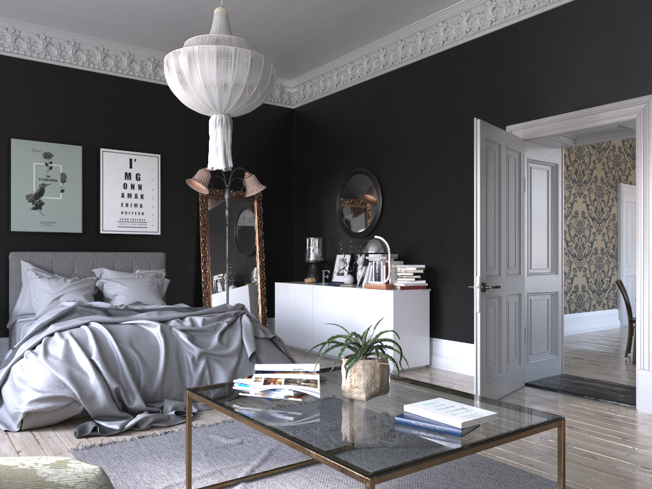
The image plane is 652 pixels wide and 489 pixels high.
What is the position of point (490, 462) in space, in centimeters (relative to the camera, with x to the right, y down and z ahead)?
(99, 124, 339)

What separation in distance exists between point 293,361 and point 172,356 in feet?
4.00

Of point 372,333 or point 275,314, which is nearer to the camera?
point 372,333

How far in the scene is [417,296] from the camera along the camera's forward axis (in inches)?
243

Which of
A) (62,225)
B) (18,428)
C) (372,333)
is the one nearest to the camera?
(372,333)

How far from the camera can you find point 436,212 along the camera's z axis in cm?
634

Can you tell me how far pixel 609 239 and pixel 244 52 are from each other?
27.0 ft

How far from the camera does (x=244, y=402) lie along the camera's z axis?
263 centimetres

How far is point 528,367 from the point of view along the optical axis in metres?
5.51

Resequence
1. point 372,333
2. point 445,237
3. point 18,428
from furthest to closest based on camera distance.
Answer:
point 445,237, point 18,428, point 372,333

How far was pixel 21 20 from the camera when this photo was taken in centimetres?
637

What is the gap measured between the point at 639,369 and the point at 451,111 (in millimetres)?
3192

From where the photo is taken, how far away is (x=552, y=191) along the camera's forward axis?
5824 millimetres

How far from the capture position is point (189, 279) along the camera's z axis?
25.3 feet

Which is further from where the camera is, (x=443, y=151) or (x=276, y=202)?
(x=276, y=202)

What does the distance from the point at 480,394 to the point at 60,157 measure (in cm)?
539

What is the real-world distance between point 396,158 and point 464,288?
6.06 feet

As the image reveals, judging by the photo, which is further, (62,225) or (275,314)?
(275,314)

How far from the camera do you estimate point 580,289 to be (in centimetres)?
923

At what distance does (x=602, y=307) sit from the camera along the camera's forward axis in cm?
965

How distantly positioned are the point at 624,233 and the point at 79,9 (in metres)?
9.17

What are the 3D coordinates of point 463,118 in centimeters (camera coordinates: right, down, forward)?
(147, -147, 603)

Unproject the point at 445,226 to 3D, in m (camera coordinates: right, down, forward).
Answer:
(1.32, -0.33, 6.23)
